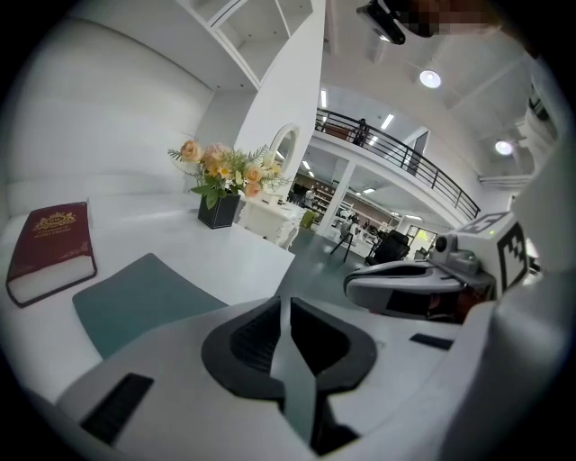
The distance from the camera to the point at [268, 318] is 8.1 centimeters.
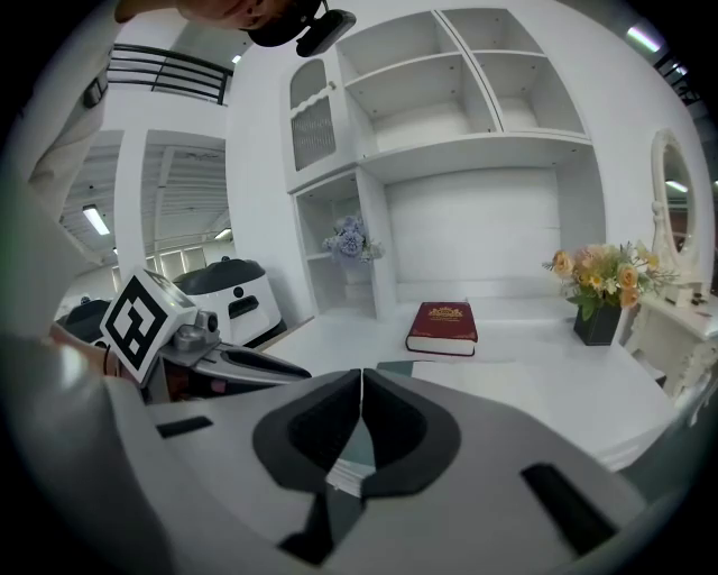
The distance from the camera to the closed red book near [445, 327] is 39.1 centimeters.
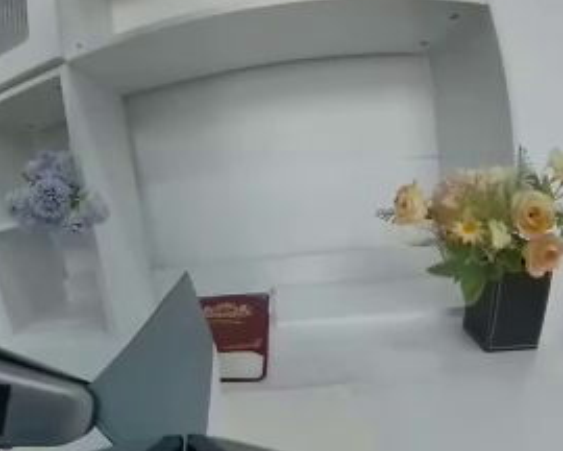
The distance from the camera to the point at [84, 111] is 48.3 centimeters.
